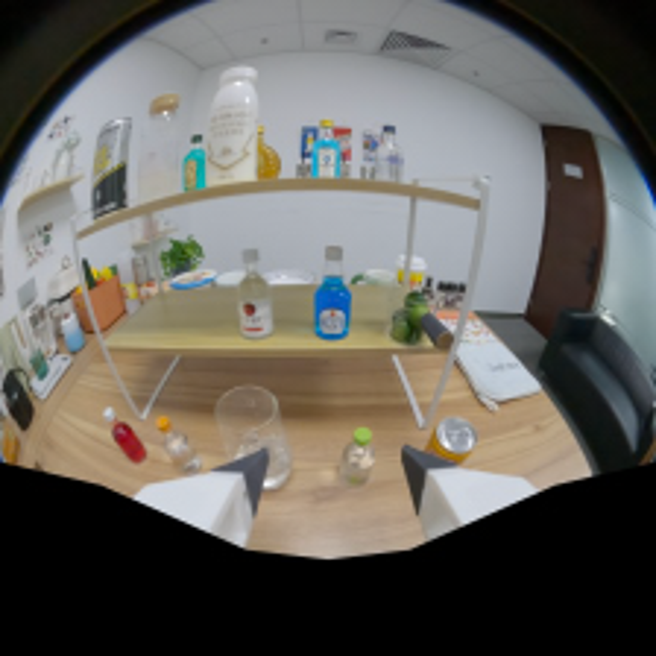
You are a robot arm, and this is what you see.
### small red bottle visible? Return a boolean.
true

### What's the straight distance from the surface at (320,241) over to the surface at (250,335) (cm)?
184.0 cm

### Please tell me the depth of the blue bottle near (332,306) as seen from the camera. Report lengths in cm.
26.3 cm

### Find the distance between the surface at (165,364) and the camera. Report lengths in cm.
47.8 cm

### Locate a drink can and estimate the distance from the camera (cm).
(452,437), 23.6 cm

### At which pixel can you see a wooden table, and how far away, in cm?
(513,443), 30.6 cm

